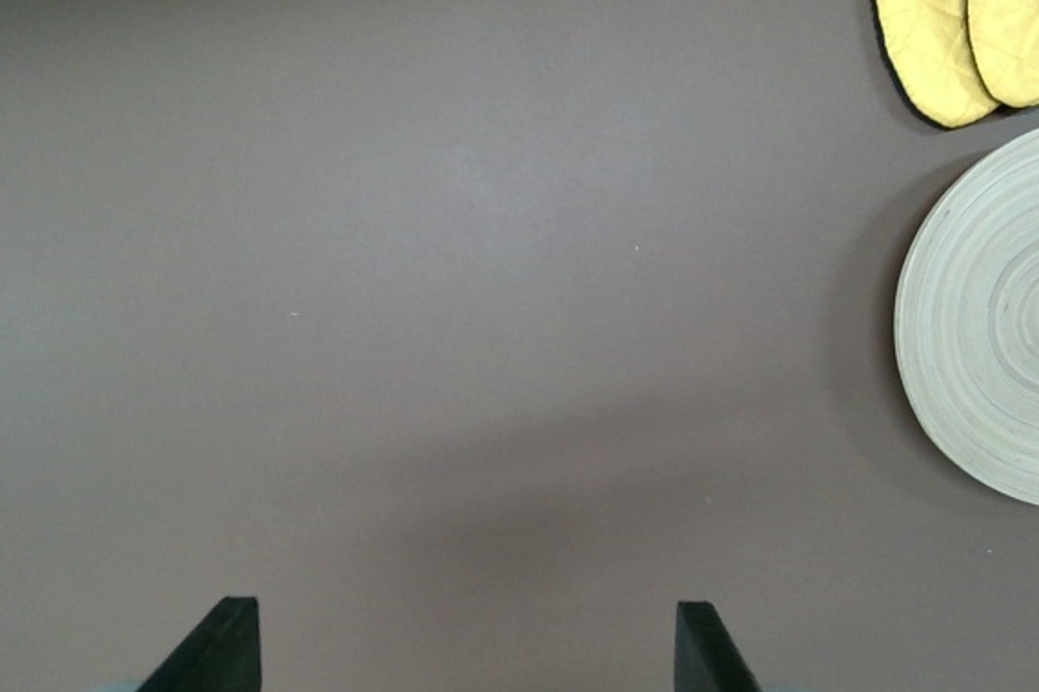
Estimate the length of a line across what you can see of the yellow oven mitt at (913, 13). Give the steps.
True size ≈ 6.4 cm
Endpoints: (879, 20), (965, 4)
Size in the image = √((965 − 879)² + (20 − 4)²) = 87 px
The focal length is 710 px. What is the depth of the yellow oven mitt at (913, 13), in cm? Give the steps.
Distance from the camera = focal length × true size ÷ size in the image = 710 × 6.4 ÷ 87 = 52.2 cm
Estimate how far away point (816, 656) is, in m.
0.586
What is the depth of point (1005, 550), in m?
0.575
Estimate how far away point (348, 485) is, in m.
0.581
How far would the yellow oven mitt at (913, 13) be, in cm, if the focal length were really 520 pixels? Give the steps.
Distance from the camera = focal length × true size ÷ size in the image = 520 × 6.4 ÷ 87 = 38.3 cm
